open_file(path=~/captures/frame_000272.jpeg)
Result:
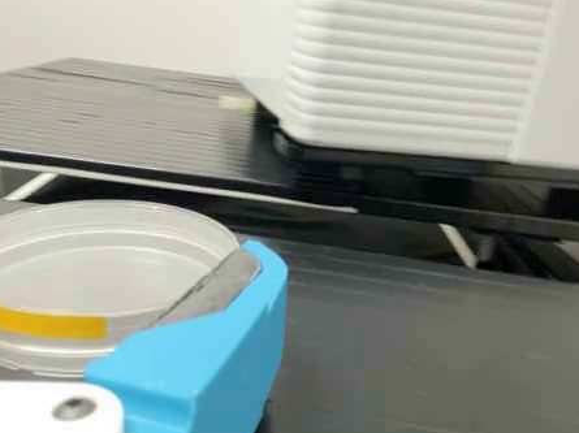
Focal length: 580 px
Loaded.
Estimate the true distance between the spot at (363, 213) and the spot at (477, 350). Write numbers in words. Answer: nineteen centimetres
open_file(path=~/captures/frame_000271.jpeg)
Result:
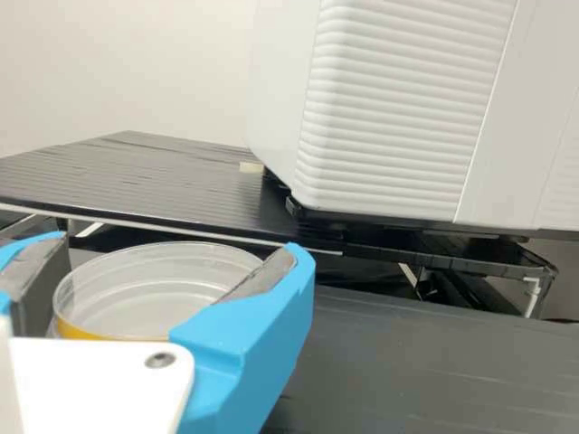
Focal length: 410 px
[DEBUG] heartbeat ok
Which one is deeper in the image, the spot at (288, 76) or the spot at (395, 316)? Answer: the spot at (288, 76)
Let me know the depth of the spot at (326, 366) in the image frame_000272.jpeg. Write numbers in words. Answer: twenty centimetres
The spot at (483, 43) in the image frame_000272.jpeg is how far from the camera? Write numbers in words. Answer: thirty-one centimetres
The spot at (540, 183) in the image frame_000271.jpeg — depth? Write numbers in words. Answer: thirty-three centimetres
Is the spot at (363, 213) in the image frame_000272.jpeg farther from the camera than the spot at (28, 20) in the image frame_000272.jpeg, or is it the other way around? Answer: the spot at (28, 20) in the image frame_000272.jpeg
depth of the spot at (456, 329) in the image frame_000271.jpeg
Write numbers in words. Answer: twenty-four centimetres
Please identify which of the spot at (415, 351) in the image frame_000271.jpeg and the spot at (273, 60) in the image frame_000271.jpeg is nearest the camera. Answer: the spot at (415, 351) in the image frame_000271.jpeg
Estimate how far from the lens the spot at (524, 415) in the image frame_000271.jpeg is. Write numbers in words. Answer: eighteen centimetres
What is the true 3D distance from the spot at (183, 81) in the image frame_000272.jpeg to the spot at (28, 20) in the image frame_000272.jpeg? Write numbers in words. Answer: thirty centimetres
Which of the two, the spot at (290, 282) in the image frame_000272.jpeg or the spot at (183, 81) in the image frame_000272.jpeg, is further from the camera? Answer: the spot at (183, 81) in the image frame_000272.jpeg
